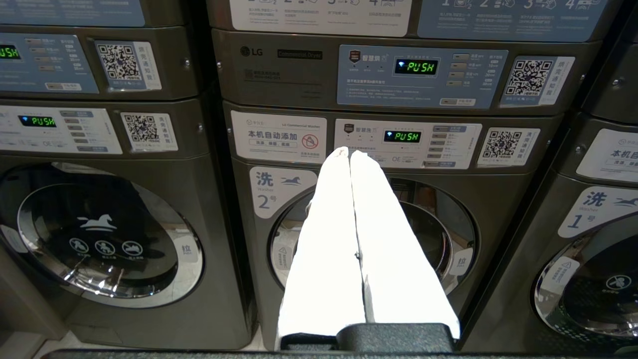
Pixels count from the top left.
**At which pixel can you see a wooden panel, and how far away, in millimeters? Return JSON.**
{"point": null, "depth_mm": null}

**Under 350 mm from the camera, the control panel at pixel [406, 137]? Return JSON.**
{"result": false}

**How far does the point at [79, 265] lie from the point of view of this shot (millimeters)? Return JSON.**
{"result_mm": 951}

**Give the pixel coordinates of a round washer door. Return JSON.**
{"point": [438, 235]}

